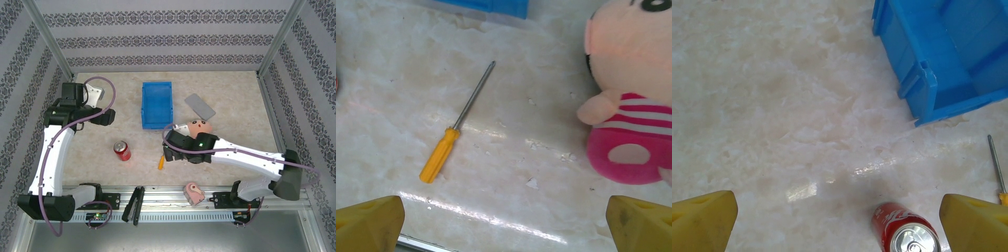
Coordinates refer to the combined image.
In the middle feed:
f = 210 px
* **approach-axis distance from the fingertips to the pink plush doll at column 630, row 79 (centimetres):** 11
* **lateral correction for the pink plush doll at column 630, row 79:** right
